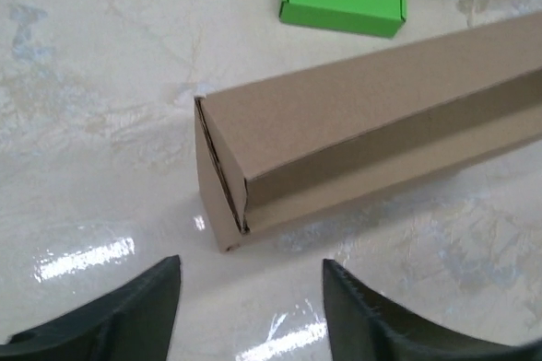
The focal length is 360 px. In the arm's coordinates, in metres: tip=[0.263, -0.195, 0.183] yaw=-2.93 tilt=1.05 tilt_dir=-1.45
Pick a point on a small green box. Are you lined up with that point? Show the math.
Small green box: pixel (358, 7)
Spot straight below the gripper: (229, 274)
Gap right in the image ≈ 0.120 m
Gap up in the image ≈ 0.259 m
Image right, in the arm's axes = (cos(yaw), sin(yaw)) = (cos(-2.93), sin(-2.93)) = (-0.978, -0.210)
Image up, in the arm's axes = (-sin(yaw), cos(yaw)) = (0.210, -0.978)
Move = gap right × image right + gap up × image up = 0.120 × (-0.978, -0.210) + 0.259 × (0.210, -0.978) = (-0.063, -0.279) m
New position = tip + move = (0.263, -0.195) + (-0.063, -0.279) = (0.200, -0.474) m
Distance to move = √((-0.063)² + (-0.279)²) = 0.286 m
Lined up (within 0.02 m)? 0.286 ≥ 0.02, so no
